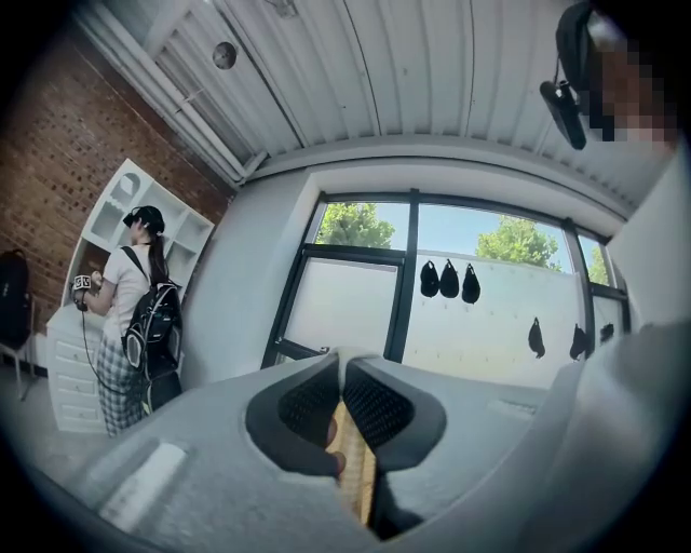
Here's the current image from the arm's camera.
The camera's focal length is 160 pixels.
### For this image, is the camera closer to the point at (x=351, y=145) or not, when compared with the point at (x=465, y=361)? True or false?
false

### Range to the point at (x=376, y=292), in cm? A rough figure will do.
about 116 cm

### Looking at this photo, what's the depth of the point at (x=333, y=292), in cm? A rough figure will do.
about 126 cm

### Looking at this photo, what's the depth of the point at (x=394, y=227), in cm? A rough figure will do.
about 131 cm

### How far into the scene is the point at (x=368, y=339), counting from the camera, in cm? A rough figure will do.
about 105 cm

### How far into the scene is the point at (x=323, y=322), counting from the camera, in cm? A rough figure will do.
about 119 cm

